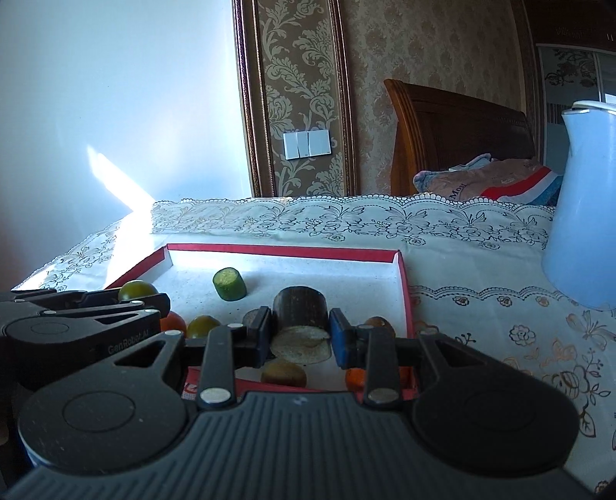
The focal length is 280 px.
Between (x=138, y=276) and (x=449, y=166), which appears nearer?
(x=138, y=276)

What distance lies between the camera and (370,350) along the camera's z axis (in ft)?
0.258

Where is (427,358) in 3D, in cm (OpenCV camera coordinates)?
(3.5, 3.2, 6.9)

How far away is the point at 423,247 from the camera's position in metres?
0.374

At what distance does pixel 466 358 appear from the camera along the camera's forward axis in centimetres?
6.7

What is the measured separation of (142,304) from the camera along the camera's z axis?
144mm

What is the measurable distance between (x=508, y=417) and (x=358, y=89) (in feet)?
3.888

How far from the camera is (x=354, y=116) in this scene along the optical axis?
1.019m

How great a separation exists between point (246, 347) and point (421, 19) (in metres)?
1.639

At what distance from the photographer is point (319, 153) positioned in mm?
968

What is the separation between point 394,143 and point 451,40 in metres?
0.849

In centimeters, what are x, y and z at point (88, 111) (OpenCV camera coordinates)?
(-65.7, -41.2, 64.6)

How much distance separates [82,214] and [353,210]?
32.99 inches

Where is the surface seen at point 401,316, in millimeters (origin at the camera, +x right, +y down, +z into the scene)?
(94, 67, 247)

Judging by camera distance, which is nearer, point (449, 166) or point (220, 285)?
point (220, 285)

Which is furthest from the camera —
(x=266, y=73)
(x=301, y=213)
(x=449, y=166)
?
(x=449, y=166)

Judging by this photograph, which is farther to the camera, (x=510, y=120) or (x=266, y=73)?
(x=510, y=120)

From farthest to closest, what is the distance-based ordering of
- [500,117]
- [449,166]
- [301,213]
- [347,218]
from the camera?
[500,117] → [449,166] → [301,213] → [347,218]

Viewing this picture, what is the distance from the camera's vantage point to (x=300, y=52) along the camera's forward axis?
81.3 centimetres

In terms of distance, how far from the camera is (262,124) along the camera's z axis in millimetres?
842

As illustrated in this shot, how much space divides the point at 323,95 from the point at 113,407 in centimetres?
103.3

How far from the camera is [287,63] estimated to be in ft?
2.656

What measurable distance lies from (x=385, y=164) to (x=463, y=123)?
566 millimetres
